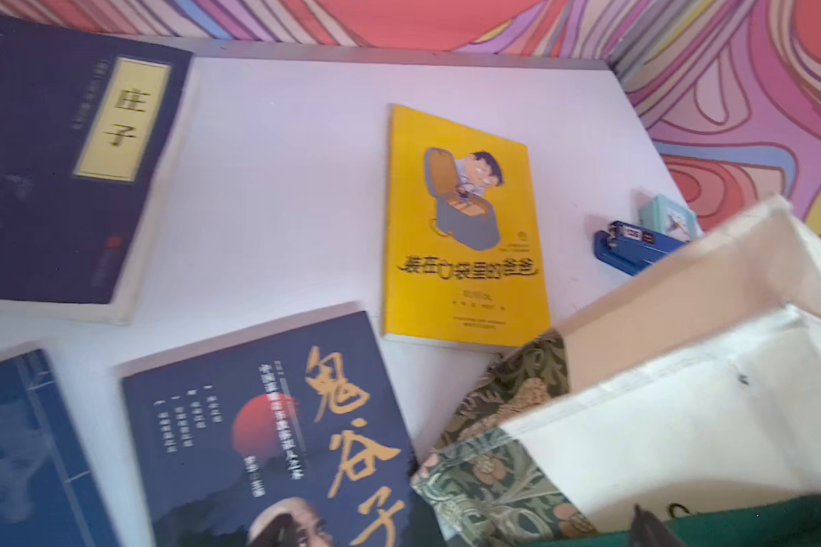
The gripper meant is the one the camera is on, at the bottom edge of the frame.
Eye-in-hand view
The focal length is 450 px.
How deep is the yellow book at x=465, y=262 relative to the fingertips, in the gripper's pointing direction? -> About 28.8 cm along the axis.
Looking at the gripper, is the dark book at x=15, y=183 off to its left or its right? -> From what I can see, left.
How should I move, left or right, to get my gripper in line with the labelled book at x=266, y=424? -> Pretty sure it's left.
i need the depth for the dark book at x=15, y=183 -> The dark book at x=15, y=183 sits about 25.8 cm away.
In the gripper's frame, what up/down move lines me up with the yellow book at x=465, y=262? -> The gripper's vertical error to the yellow book at x=465, y=262, expressed in its own frame, is 6.9 cm down.
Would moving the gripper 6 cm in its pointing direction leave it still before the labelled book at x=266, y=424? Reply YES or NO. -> YES
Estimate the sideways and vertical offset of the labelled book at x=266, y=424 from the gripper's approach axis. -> To center the labelled book at x=266, y=424 on the tool axis, the gripper moves 12.0 cm left and 11.2 cm down.
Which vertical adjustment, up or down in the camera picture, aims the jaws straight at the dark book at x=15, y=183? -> Head up to aim at the dark book at x=15, y=183.
